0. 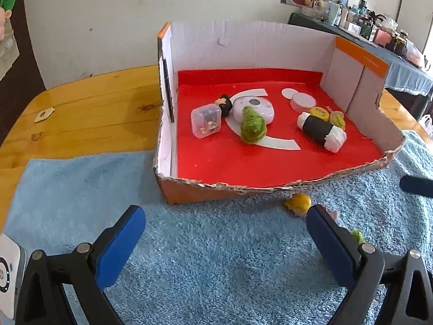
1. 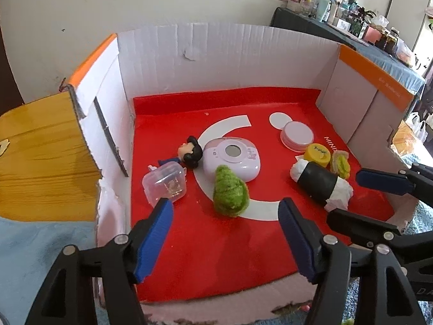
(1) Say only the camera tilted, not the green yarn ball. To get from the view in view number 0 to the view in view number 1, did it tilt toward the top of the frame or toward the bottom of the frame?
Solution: Toward the top of the frame
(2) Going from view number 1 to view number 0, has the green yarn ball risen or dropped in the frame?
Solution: Risen
